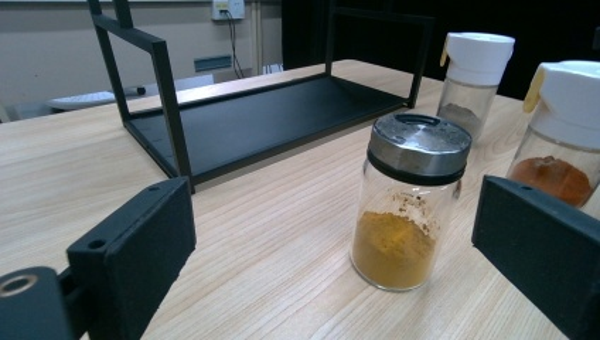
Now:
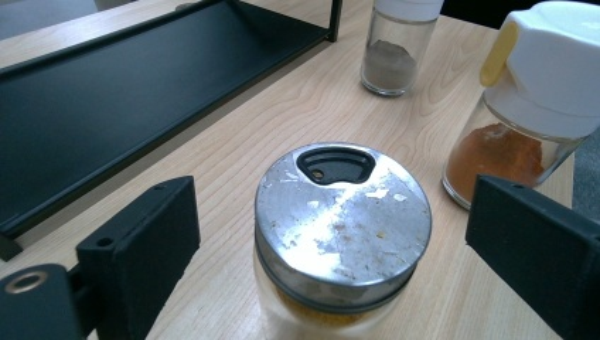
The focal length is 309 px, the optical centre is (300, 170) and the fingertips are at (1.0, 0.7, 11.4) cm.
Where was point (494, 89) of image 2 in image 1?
[534, 115]
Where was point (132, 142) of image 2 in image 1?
[264, 145]
